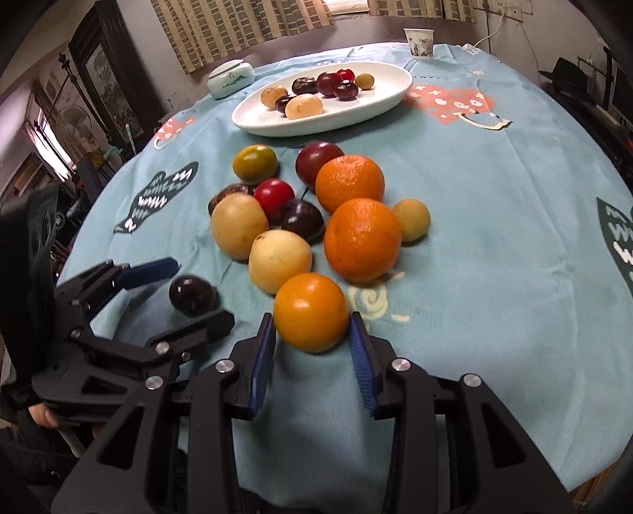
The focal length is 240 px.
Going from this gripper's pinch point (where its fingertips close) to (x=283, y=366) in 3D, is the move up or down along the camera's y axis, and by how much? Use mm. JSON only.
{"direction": "down", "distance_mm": 20}

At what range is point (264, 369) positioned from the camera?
87mm

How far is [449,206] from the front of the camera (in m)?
0.150

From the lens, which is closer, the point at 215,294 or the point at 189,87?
the point at 215,294

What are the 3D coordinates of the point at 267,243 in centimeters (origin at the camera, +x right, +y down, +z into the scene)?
(-2.4, -0.8, 12.7)

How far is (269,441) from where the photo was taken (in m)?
0.096

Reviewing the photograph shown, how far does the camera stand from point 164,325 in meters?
0.151

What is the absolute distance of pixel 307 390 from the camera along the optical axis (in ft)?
0.357

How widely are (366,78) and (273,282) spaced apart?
0.318 metres

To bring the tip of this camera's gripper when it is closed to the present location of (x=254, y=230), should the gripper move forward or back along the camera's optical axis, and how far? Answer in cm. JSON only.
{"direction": "forward", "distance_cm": 2.1}

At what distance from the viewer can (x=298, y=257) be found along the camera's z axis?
126 millimetres

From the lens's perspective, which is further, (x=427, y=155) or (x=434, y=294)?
(x=427, y=155)

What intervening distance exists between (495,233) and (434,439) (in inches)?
5.44

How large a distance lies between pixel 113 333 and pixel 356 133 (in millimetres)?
311

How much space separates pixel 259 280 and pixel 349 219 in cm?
5.9

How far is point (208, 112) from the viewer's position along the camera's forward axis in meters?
0.464

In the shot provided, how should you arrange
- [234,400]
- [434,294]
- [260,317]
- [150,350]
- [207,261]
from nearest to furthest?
1. [234,400]
2. [150,350]
3. [434,294]
4. [260,317]
5. [207,261]

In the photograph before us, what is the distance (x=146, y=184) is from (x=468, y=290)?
457mm

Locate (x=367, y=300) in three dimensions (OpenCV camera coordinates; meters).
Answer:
(0.030, 0.023, 0.130)

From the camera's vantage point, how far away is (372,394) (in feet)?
0.223

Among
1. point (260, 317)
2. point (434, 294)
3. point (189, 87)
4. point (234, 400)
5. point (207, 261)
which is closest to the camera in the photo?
point (234, 400)

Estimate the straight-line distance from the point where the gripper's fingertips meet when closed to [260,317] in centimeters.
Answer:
3.5

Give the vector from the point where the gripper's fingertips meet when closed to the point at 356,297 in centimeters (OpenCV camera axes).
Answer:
(2.3, -1.5, 0.4)

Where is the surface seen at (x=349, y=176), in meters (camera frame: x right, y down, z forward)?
(0.022, -0.050, 0.141)

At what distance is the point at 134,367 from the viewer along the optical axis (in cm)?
7.8

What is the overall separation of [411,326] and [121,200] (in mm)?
478

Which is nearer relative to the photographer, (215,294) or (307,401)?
(307,401)
